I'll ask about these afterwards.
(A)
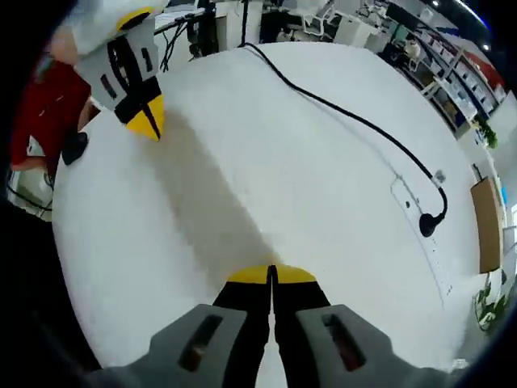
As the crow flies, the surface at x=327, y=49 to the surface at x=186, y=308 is 791 mm.
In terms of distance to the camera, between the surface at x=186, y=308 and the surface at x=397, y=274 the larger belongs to the surface at x=397, y=274.
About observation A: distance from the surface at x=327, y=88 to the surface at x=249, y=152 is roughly 235 mm
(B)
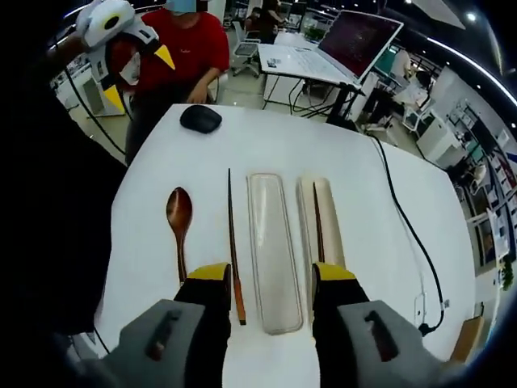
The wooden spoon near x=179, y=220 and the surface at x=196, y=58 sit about 732 mm from each other.
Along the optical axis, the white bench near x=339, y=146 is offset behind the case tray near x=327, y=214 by 120 mm.
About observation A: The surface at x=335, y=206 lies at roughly 178 mm from the camera.
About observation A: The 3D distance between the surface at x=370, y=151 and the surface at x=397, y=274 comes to 181 mm.
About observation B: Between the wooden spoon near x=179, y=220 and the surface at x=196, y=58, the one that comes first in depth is the wooden spoon near x=179, y=220.
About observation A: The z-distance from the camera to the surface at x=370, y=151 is 224 mm.
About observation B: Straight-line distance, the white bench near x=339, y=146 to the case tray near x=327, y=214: 201 mm.
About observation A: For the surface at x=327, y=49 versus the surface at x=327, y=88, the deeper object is the surface at x=327, y=49.
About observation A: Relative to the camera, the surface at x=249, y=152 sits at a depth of 200 mm.
